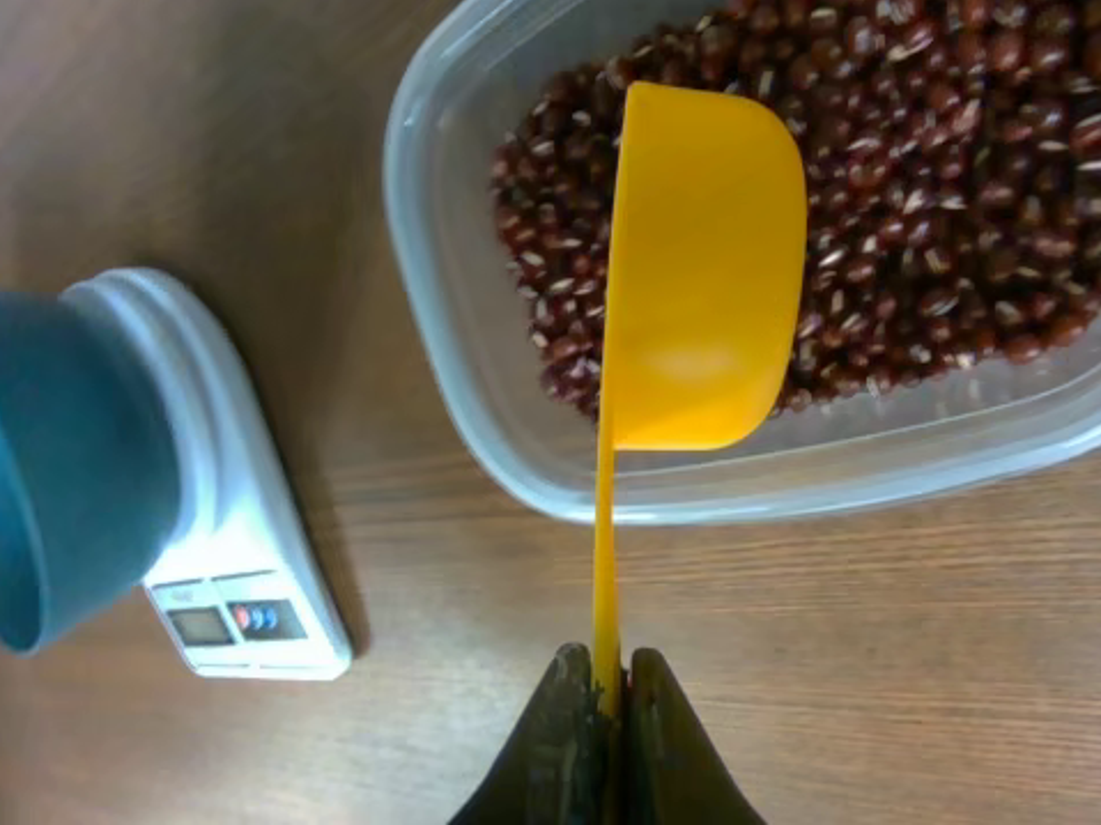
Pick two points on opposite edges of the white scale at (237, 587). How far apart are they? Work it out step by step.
Actual size ≈ 21.8 cm
Edges: (114, 271), (271, 676)
Size in the image = sqrt((271 - 114)^2 + (676 - 271)^2) = 434 px
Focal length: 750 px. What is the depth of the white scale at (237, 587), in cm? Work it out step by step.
Distance from the camera = focal length * actual size / size in the image = 750 * 21.8 / 434 = 37.7 cm
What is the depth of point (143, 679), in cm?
52.8
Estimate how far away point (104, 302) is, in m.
0.341
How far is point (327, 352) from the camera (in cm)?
32.6
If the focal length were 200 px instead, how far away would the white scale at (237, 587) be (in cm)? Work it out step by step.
Distance from the camera = focal length * actual size / size in the image = 200 * 21.8 / 434 = 10.0 cm
